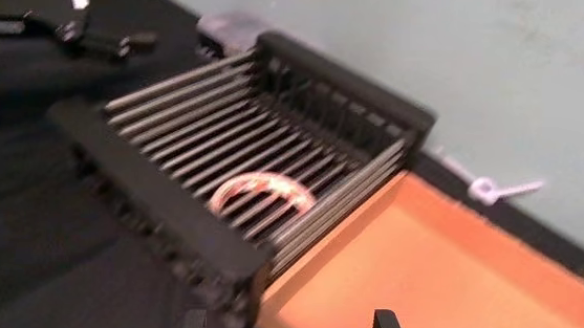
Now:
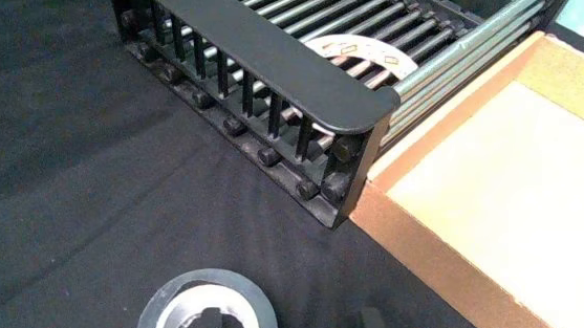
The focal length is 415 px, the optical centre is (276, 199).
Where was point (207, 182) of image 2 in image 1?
[144, 300]
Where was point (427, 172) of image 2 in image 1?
[318, 285]
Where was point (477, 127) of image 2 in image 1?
[360, 245]
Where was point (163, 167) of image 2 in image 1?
[109, 287]
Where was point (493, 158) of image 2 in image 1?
[370, 271]
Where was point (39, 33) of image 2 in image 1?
[9, 168]
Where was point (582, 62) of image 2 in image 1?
[433, 195]
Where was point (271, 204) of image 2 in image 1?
hidden
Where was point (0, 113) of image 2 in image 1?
out of view
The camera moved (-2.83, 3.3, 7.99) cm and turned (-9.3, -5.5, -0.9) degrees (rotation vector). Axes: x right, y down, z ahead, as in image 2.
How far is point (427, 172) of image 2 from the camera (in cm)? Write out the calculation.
Match in image 1: (318, 285)
Lens distortion: small
Without the rotation = (318, 285) rotated by (9.3, 5.5, 0.9) degrees = (357, 218)
Disparity in x = 357 - 427 = -70 px
Pixels from centre = 357 - 276 = 81 px
Depth = (focal length * move right - pixels from centre * move ahead) / disparity = (415 * (-2.83) - 81 * 7.99) / (-70) = (-1174.45 - 647.19) / (-70) = -1821.64 / (-70) = 26.0 cm
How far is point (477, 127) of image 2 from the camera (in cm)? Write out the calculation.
Match in image 1: (360, 245)
Lens distortion: small
Without the rotation = (360, 245) rotated by (9.3, 5.5, 0.9) degrees = (402, 179)
Disparity in x = 402 - 477 = -75 px
Pixels from centre = 402 - 276 = 126 px
Depth = (focal length * move right - pixels from centre * move ahead) / disparity = (415 * (-2.83) - 126 * 7.99) / (-75) = (-1174.45 - 1006.74) / (-75) = -2181.19 / (-75) = 29.1 cm
